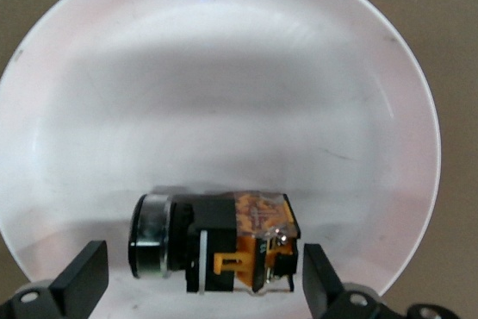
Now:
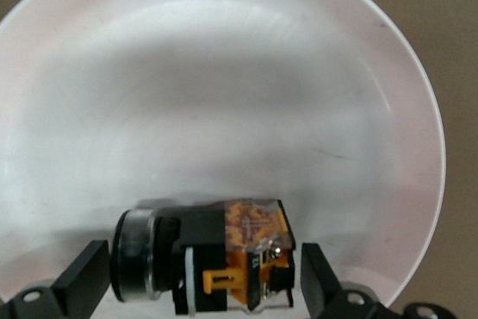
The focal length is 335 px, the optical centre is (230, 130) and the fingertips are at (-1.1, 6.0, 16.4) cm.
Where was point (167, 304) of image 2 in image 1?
[179, 282]
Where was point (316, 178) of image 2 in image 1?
[320, 176]
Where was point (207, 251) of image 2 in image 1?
[220, 235]
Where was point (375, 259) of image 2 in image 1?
[371, 253]
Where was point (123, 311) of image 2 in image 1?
[138, 288]
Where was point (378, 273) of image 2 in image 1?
[373, 264]
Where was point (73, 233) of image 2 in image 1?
[91, 213]
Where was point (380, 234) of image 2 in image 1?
[376, 232]
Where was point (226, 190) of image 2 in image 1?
[235, 182]
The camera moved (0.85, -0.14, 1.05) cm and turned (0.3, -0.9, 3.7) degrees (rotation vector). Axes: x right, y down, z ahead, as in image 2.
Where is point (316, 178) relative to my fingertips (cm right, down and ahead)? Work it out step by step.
Same point in image 1: (320, 176)
Lens distortion: small
Corrected for the turn = (320, 176) rotated by (-0.3, 0.9, -3.7) degrees = (329, 172)
Parallax in x = 329 - 316 = 13 px
Pixels from centre = 329 - 230 = 99 px
Depth = (focal length × move right - pixels from centre × move ahead) / parallax = (335 × 0.85 - 99 × 1.05) / 13 = (284.75 - 103.95) / 13 = 180.8 / 13 = 13.9 cm
Right of the camera = (x - centre x) × depth / focal length = (316 - 230) × 13.9 / 335 = 3.6 cm
Down from the camera = (y - centre y) × depth / focal length = (178 - 130) × 13.9 / 335 = 2.0 cm
Offset = (right, down, depth) - fingertips = (3.6, 2.0, 13.9) - (-1.1, 6.0, 16.4) = (4.7, -4.0, -2.5) cm
If I closed now, would that point be between the fingertips? no
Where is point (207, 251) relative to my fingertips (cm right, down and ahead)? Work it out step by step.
Same point in image 1: (220, 235)
Lens distortion: small
Corrected for the turn = (220, 235) rotated by (-0.3, 0.9, -3.7) degrees = (232, 237)
Parallax in x = 232 - 207 = 25 px
Pixels from centre = 232 - 230 = 2 px
Depth = (focal length × move right - pixels from centre × move ahead) / parallax = (335 × 0.85 - 2 × 1.05) / 25 = (284.75 - 2.1) / 25 = 282.65 / 25 = 11.3 cm
Right of the camera = (x - centre x) × depth / focal length = (207 - 230) × 11.3 / 335 = -0.8 cm
Down from the camera = (y - centre y) × depth / focal length = (251 - 130) × 11.3 / 335 = 4.1 cm
Offset = (right, down, depth) - fingertips = (-0.8, 4.1, 11.3) - (-1.1, 6.0, 16.4) = (0.3, -1.9, -5.1) cm
If I closed now, would that point be between the fingertips? no
